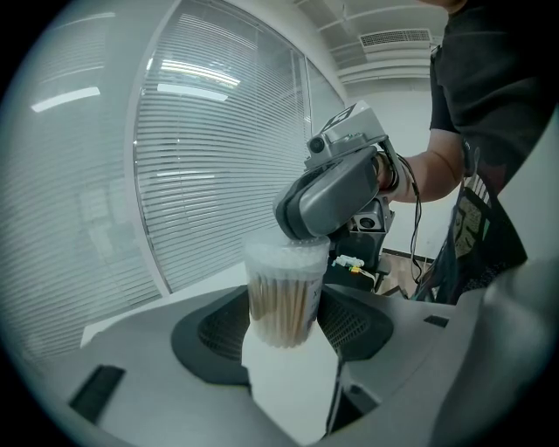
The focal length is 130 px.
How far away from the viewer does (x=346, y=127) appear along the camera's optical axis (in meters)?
0.113

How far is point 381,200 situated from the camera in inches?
4.68

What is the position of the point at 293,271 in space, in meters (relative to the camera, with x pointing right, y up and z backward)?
(0.007, -0.025, -0.066)

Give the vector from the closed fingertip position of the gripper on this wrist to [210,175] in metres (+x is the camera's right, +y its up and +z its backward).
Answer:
(-0.277, 0.240, -0.352)

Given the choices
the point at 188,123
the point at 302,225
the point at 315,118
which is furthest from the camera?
the point at 315,118

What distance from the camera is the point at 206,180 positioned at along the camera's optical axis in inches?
17.86

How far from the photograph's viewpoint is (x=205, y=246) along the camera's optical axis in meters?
0.490

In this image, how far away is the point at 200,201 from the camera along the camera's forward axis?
451 mm

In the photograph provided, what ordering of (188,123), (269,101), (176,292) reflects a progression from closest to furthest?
(188,123), (176,292), (269,101)

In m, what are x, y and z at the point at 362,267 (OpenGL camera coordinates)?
(0.717, -0.389, -1.003)

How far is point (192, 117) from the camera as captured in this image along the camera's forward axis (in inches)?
13.95

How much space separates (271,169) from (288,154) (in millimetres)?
193

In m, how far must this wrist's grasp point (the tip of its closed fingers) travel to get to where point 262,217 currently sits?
0.600

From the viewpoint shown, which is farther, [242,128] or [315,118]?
[315,118]

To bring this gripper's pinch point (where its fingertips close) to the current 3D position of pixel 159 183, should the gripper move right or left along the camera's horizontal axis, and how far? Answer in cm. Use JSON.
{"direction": "left", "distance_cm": 40.4}

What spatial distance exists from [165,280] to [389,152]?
2.169ft

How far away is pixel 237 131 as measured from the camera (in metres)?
0.499

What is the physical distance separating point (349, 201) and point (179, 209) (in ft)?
1.686

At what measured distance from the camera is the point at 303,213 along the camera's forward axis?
6.1 cm

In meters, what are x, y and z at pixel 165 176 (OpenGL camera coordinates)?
(-0.381, 0.154, -0.344)

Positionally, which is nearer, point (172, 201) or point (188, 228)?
point (172, 201)

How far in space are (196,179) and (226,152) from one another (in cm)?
17.3

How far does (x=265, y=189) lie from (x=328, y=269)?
814 millimetres

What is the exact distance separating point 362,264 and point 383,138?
1158 mm

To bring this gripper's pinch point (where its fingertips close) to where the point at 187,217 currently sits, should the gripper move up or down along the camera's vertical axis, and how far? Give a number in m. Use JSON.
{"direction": "up", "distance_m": 0.072}

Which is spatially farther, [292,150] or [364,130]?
[292,150]

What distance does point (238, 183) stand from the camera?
22.01 inches
